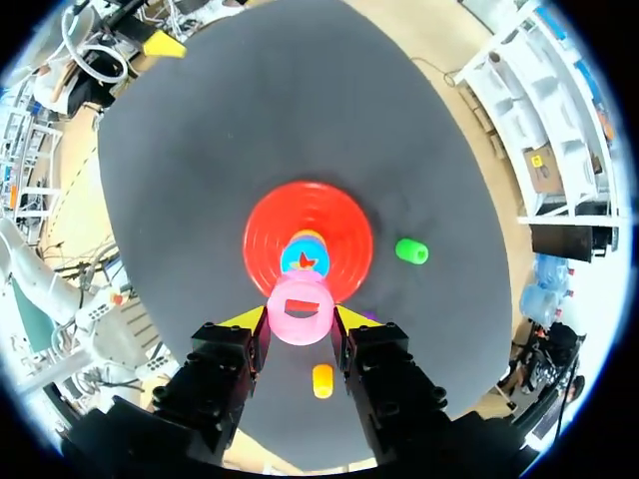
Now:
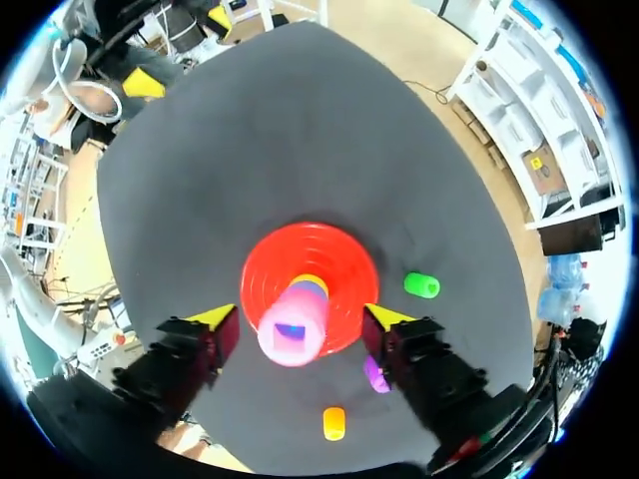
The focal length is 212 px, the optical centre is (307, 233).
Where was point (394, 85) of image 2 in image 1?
[403, 63]
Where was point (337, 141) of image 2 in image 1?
[343, 109]
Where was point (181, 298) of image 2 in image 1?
[182, 253]
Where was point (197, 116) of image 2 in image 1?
[205, 77]
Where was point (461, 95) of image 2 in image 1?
[470, 81]
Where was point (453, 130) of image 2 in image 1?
[457, 112]
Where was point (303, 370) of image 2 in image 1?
hidden
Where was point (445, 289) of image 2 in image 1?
[433, 259]
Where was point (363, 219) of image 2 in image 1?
[363, 183]
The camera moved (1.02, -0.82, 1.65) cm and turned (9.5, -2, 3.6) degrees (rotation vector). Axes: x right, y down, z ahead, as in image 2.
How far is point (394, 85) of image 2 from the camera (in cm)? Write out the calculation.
Match in image 1: (403, 63)
Lens distortion: too large to triangulate
Estimated depth ~ 28.6 cm
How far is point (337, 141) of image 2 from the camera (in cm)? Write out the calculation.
Match in image 1: (343, 109)
Lens distortion: too large to triangulate
Estimated depth ~ 28.0 cm
